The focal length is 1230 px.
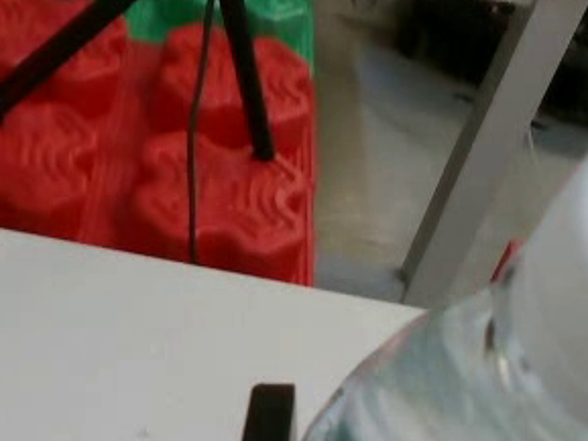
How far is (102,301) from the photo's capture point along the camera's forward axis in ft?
2.123

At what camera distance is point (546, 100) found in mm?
2032

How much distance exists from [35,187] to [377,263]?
886mm

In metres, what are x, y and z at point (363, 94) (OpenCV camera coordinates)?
(0.108, -0.198, 1.935)

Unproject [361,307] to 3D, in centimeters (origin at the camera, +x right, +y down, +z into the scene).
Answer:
(3.8, 4.9, 69.7)

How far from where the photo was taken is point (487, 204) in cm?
134.8

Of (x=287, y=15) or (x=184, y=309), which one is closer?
(x=184, y=309)

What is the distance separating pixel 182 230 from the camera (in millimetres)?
790

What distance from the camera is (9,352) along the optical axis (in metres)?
0.603

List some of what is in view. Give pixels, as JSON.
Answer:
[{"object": "held bottle", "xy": [580, 433]}]

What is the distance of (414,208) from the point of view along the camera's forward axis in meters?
1.745

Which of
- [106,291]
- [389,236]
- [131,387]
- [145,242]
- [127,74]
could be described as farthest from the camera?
[389,236]

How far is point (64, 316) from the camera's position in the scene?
63.2 cm

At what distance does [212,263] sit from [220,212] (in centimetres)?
3.7

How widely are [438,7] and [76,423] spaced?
152.2cm

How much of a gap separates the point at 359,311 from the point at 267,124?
0.204 meters

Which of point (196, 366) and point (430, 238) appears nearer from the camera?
point (196, 366)

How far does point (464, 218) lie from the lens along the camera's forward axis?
4.458 feet
